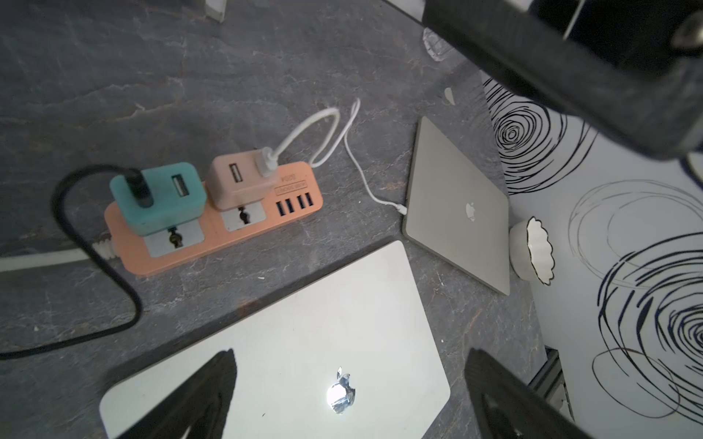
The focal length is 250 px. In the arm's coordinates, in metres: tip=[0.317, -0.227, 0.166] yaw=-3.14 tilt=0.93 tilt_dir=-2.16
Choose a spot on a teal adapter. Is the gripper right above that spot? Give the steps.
Teal adapter: pixel (160, 202)
Going straight down, the gripper lands at: (247, 323)
Offset right in the image ≈ -0.069 m
Offset up in the image ≈ 0.069 m
Image right, in the arm's axes = (cos(yaw), sin(yaw)) = (cos(-3.14), sin(-3.14)) = (-1.000, -0.002)
Image up, in the arm's axes = (-sin(yaw), cos(yaw)) = (0.002, -1.000)
Move = offset right * image right + offset up * image up = -0.069 * (-1.000, -0.002) + 0.069 * (0.002, -1.000) = (0.069, -0.069) m
Goal = tip + move = (0.317, -0.227) + (0.069, -0.069) = (0.386, -0.296) m
Length of the move = sqrt(0.069^2 + (-0.069)^2) = 0.098 m
Lined up (within 0.02 m)? 0.098 >= 0.02, so no
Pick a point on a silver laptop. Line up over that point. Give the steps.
Silver laptop: pixel (304, 322)
Going straight down, the gripper lands at: (247, 323)
Offset right in the image ≈ 0.052 m
Offset up in the image ≈ -0.003 m
Image right, in the arm's axes = (cos(yaw), sin(yaw)) = (cos(-3.14), sin(-3.14)) = (-1.000, -0.002)
Image up, in the arm's axes = (-sin(yaw), cos(yaw)) = (0.002, -1.000)
Move = offset right * image right + offset up * image up = 0.052 * (-1.000, -0.002) + (-0.003) * (0.002, -1.000) = (-0.052, 0.003) m
Goal = tip + move = (0.317, -0.227) + (-0.052, 0.003) = (0.265, -0.224) m
Length of the move = sqrt((-0.052)^2 + 0.003^2) = 0.052 m
Already lined up (within 0.02 m)? 0.052 >= 0.02, so no
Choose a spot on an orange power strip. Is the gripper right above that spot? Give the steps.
Orange power strip: pixel (213, 233)
Going straight down, the gripper lands at: (247, 323)
Offset right in the image ≈ -0.036 m
Offset up in the image ≈ 0.064 m
Image right, in the arm's axes = (cos(yaw), sin(yaw)) = (cos(-3.14), sin(-3.14)) = (-1.000, -0.002)
Image up, in the arm's axes = (-sin(yaw), cos(yaw)) = (0.002, -1.000)
Move = offset right * image right + offset up * image up = -0.036 * (-1.000, -0.002) + 0.064 * (0.002, -1.000) = (0.036, -0.064) m
Goal = tip + move = (0.317, -0.227) + (0.036, -0.064) = (0.353, -0.291) m
Length of the move = sqrt(0.036^2 + (-0.064)^2) = 0.073 m
Lined up (within 0.02 m)? 0.073 >= 0.02, so no
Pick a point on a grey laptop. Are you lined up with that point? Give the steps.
Grey laptop: pixel (456, 198)
Going straight down, the gripper lands at: (247, 323)
Offset right in the image ≈ 0.341 m
Offset up in the image ≈ 0.173 m
Image right, in the arm's axes = (cos(yaw), sin(yaw)) = (cos(-3.14), sin(-3.14)) = (-1.000, -0.002)
Image up, in the arm's axes = (-sin(yaw), cos(yaw)) = (0.002, -1.000)
Move = offset right * image right + offset up * image up = 0.341 * (-1.000, -0.002) + 0.173 * (0.002, -1.000) = (-0.341, -0.174) m
Goal = tip + move = (0.317, -0.227) + (-0.341, -0.174) = (-0.024, -0.401) m
Length of the move = sqrt((-0.341)^2 + (-0.174)^2) = 0.383 m
Lined up (within 0.02 m)? 0.383 >= 0.02, so no
